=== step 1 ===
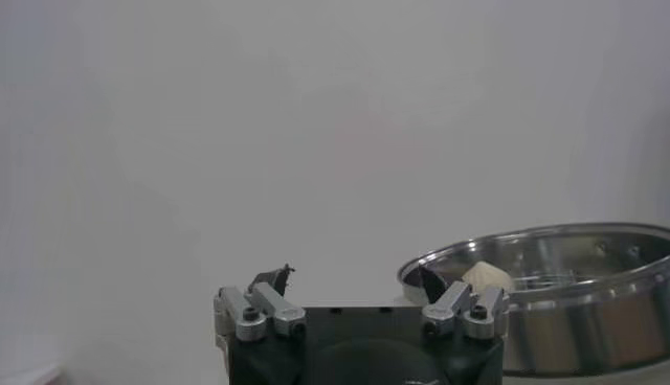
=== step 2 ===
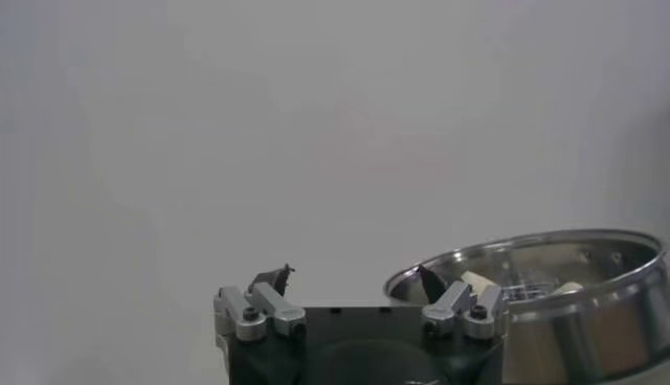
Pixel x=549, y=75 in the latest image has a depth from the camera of 78 cm.
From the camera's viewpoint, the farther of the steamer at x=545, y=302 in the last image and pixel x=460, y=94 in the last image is pixel x=460, y=94 in the last image.
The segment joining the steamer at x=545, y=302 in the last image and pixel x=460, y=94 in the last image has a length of 57 cm.
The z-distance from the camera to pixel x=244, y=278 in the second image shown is 67 cm.
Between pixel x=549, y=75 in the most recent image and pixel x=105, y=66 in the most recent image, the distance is 93 cm.
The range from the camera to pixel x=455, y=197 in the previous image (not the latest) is 73 cm.
